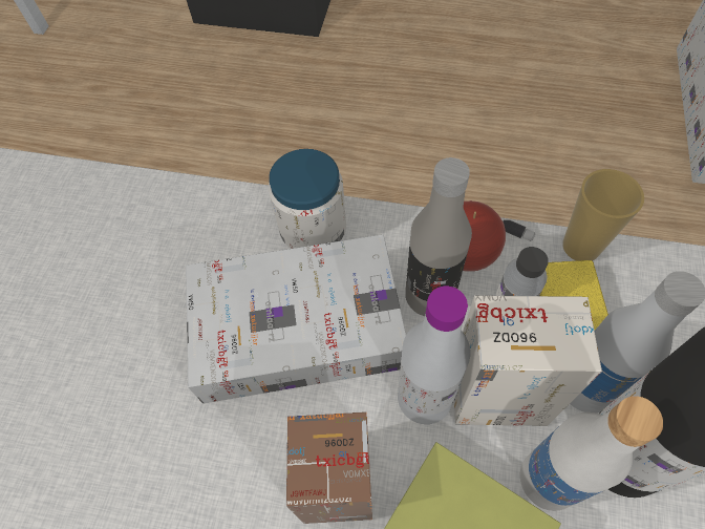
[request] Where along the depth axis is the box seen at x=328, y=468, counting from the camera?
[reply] 470 millimetres.
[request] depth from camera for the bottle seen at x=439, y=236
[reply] 540 millimetres.
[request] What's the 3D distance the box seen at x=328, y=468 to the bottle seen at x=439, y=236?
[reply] 228 millimetres.
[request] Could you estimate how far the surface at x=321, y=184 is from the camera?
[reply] 641 millimetres.
